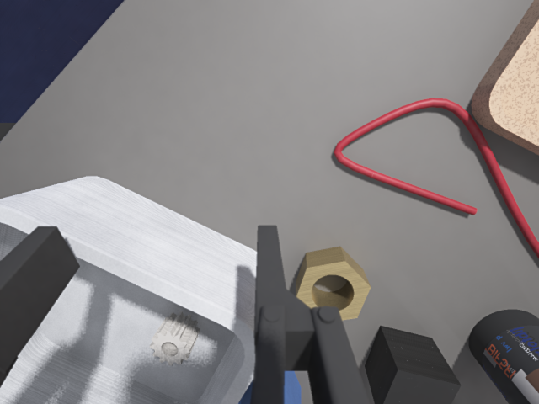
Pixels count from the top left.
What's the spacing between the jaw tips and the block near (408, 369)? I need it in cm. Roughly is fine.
15 cm
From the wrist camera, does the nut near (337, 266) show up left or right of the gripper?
Right
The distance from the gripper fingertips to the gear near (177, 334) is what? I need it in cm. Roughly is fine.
9 cm
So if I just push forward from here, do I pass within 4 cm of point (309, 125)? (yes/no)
No
